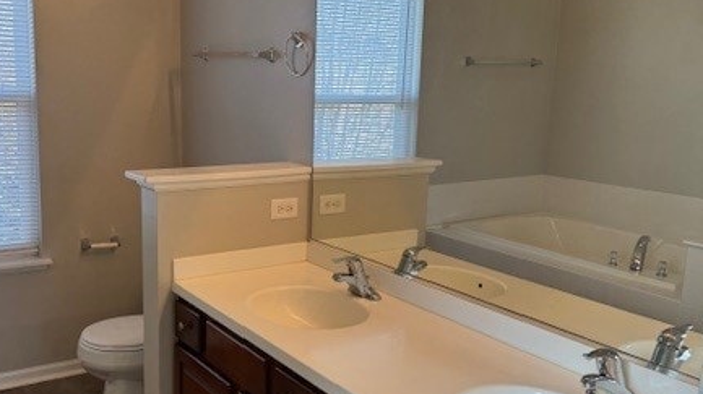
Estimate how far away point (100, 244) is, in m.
3.63
